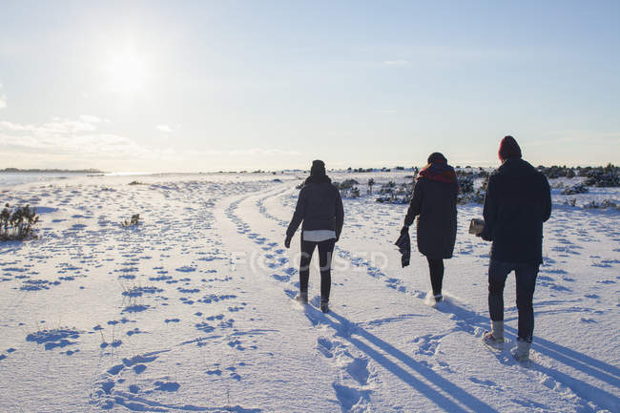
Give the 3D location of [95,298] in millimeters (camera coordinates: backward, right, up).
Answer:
(-5227, -3095, -1323)

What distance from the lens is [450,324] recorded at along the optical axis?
4.33m

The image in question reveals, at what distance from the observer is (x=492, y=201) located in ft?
11.6

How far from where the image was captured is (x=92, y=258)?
7695 millimetres

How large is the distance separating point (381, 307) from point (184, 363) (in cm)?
267

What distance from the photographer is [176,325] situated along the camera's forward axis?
4.26 metres

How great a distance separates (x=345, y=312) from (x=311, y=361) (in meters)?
1.42

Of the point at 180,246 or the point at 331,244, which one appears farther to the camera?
the point at 180,246

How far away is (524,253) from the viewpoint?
11.1ft

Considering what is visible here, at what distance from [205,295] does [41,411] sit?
276 cm

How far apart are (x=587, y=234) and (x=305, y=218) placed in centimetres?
948

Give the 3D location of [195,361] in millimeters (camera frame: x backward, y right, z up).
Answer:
(-3410, -1084, -1466)

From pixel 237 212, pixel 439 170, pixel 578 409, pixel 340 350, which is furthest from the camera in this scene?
pixel 237 212

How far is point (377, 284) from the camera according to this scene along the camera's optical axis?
6.04 metres

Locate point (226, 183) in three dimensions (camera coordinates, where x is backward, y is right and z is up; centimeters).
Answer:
(-4138, -955, 262)

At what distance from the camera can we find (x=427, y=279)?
6328 millimetres

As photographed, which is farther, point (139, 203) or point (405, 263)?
point (139, 203)

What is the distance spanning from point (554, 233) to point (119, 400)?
11367 mm

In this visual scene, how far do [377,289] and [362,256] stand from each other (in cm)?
238

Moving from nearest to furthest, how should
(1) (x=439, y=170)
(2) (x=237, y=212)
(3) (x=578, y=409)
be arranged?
(3) (x=578, y=409)
(1) (x=439, y=170)
(2) (x=237, y=212)

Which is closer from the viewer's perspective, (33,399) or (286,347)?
(33,399)

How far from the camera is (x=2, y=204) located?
1656cm

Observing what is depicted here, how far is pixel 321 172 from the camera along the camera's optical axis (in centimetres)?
490
